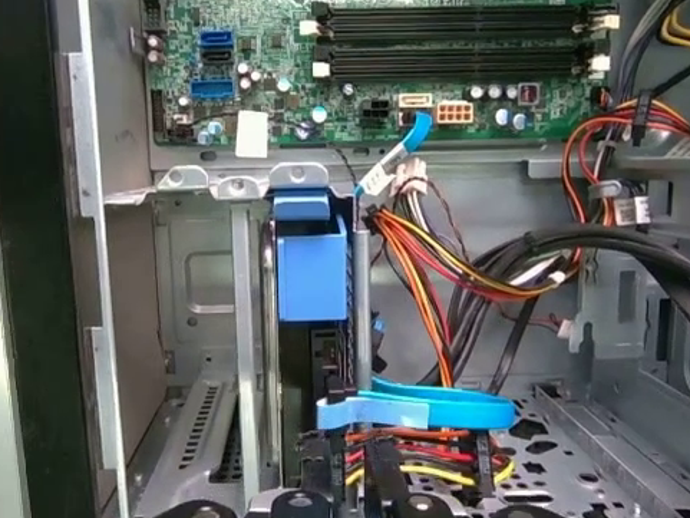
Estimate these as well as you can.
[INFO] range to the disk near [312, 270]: 17.5 centimetres.
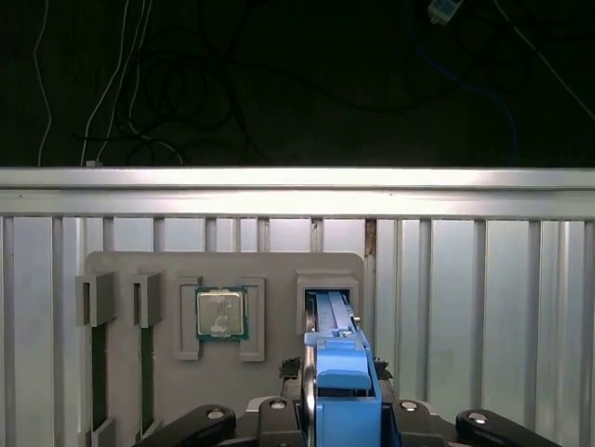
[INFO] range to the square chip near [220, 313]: 25.5 centimetres.
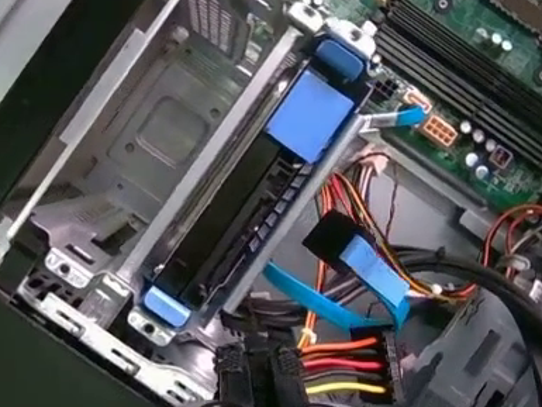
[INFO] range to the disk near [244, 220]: 20.3 centimetres.
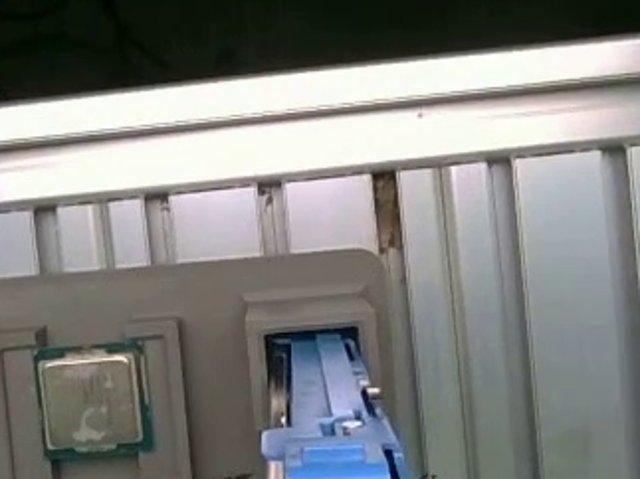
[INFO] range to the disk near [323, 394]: 17.6 centimetres.
